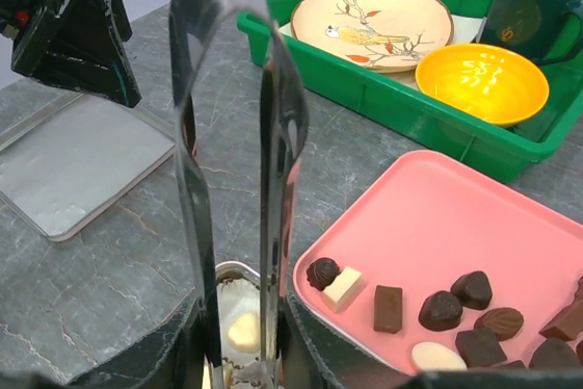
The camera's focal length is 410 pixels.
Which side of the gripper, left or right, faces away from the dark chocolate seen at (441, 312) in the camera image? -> left
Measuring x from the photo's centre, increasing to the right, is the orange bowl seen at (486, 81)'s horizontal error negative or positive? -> positive
